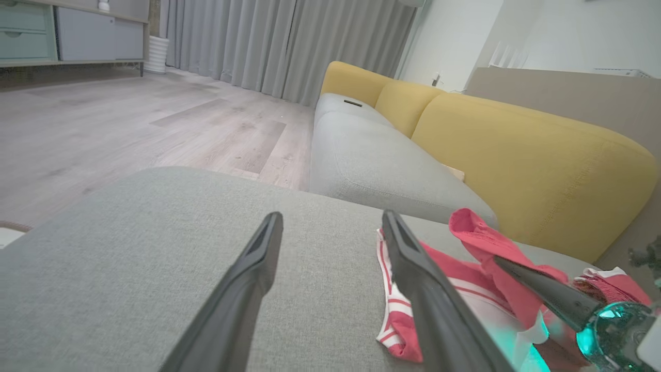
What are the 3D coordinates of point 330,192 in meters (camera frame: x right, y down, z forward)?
(0.001, -0.012, 0.720)

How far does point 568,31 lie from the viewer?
1362 millimetres

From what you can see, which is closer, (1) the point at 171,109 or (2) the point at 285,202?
(2) the point at 285,202

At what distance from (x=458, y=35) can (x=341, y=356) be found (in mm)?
2548

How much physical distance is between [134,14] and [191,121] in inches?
72.56

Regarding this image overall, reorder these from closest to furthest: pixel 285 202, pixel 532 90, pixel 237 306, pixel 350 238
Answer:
pixel 237 306 → pixel 350 238 → pixel 285 202 → pixel 532 90

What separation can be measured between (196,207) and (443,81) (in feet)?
7.594

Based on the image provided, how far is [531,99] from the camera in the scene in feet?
3.995

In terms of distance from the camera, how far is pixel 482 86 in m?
1.627

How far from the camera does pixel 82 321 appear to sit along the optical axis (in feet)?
0.592

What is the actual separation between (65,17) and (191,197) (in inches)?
84.20

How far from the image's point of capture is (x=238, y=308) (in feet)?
0.214

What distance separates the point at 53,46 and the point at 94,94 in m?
0.330

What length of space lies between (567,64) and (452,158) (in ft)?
3.103

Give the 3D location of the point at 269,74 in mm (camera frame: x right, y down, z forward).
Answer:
(-827, -1680, 3433)

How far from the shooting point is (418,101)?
1732 millimetres

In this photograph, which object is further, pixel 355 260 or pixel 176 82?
pixel 176 82

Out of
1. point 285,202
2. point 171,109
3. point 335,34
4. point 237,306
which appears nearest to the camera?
point 237,306

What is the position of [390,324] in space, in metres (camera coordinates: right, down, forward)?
(0.057, 0.121, 0.238)

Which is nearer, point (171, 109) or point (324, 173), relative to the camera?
point (324, 173)

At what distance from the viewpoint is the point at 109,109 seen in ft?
4.850

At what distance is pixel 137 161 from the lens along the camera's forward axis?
107.4cm

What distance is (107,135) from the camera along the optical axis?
1.198 metres
